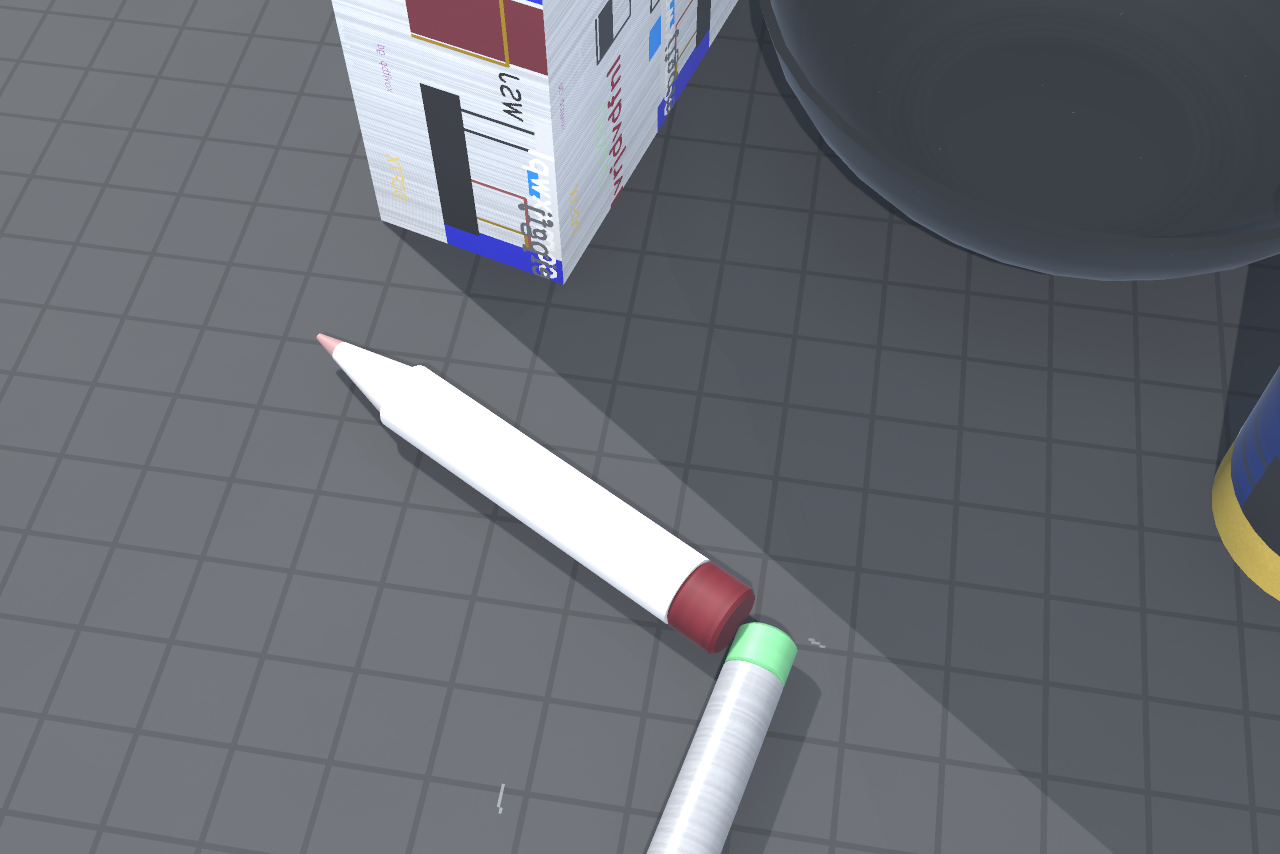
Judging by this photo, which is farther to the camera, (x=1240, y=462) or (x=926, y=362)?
(x=926, y=362)

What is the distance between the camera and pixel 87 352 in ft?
1.320

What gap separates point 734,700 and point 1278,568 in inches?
5.38

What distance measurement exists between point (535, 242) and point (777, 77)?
0.358ft

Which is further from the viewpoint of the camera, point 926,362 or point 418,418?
point 926,362

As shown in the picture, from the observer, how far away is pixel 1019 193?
1.403ft

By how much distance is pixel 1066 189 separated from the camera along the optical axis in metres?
0.428

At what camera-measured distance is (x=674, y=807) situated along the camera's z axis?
1.043ft

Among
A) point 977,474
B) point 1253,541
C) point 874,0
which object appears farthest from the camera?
point 874,0

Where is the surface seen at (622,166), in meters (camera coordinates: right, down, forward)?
(-0.005, -0.076, 0.426)

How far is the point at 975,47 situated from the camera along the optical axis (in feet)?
1.513

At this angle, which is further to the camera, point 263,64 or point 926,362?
point 263,64

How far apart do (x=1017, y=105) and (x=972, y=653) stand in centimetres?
18.4

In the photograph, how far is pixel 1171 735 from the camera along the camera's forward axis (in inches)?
13.39

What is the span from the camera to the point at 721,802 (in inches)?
12.51

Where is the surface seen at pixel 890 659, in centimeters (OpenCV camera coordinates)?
(6.0, 5.6, 35.1)

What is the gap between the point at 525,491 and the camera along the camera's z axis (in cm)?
35.8

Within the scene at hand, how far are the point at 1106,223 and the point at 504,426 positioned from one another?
0.186 meters

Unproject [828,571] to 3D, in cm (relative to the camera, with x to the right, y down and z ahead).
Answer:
(4.7, 3.6, 36.4)

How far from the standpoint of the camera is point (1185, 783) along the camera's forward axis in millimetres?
334

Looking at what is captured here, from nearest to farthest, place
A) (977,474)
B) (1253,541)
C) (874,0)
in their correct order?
(1253,541) < (977,474) < (874,0)

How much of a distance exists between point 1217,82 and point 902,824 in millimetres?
257

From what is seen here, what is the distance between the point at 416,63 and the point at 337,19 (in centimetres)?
2.2
